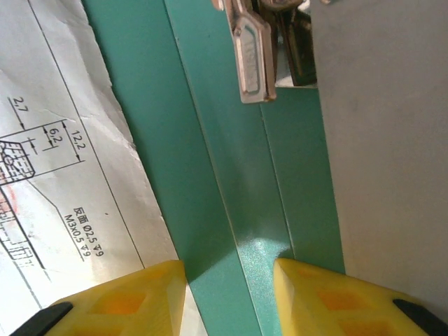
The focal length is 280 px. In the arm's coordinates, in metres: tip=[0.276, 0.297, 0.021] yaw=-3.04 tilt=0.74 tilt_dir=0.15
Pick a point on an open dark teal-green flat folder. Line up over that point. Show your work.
Open dark teal-green flat folder: pixel (211, 160)
Going straight down, the gripper lands at: (241, 263)
Error right in the picture ~ -0.010 m
Error up in the picture ~ 0.038 m
Picture right, in the arm's axes = (cos(yaw), sin(yaw)) = (cos(-3.04), sin(-3.04)) = (-0.995, -0.101)
Picture up, in the arm's axes = (-sin(yaw), cos(yaw)) = (0.101, -0.995)
Move = error right * picture right + error up * picture up = -0.010 * (-0.995, -0.101) + 0.038 * (0.101, -0.995) = (0.014, -0.037) m
New position = tip + move = (0.276, 0.297) + (0.014, -0.037) = (0.290, 0.260) m
Length of the move = sqrt(0.014**2 + (-0.037)**2) = 0.040 m
Lined up before moving (within 0.02 m)? 0.040 >= 0.02, so no
